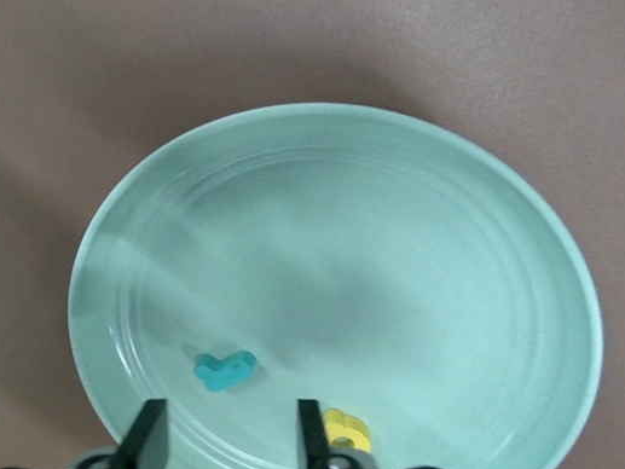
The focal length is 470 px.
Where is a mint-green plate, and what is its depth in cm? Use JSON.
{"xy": [498, 279], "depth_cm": 17.2}
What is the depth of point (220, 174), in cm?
17.0
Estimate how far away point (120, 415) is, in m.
0.208
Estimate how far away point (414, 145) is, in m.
0.149
